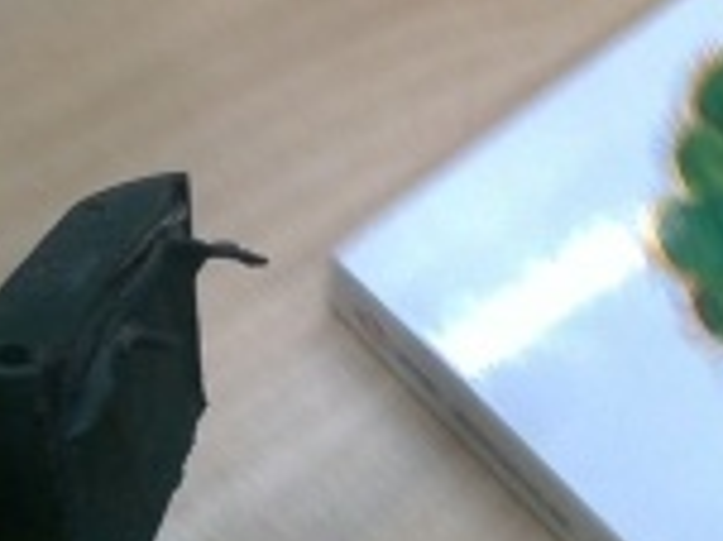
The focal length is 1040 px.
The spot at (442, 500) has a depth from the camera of 154 mm.
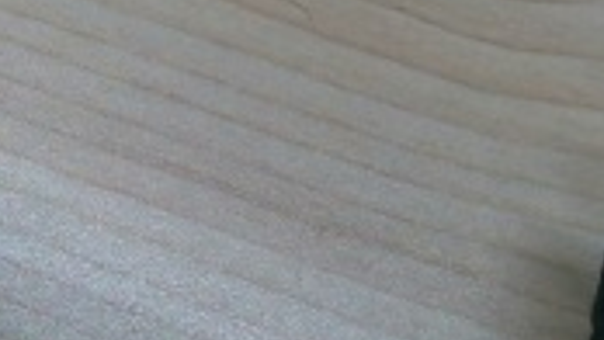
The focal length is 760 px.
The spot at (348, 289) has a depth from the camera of 102 mm.
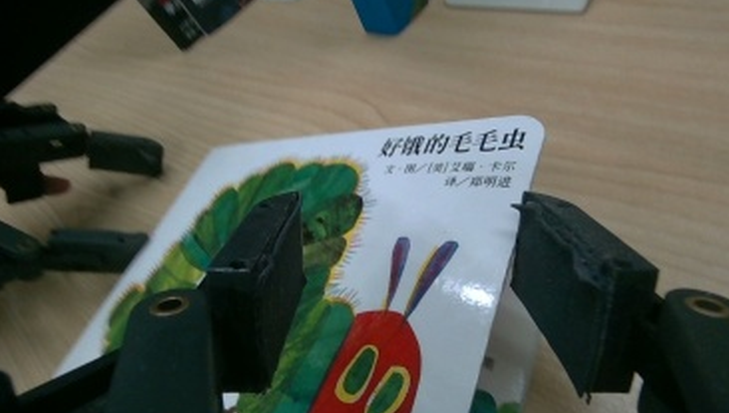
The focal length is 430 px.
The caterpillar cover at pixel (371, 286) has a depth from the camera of 134 mm.
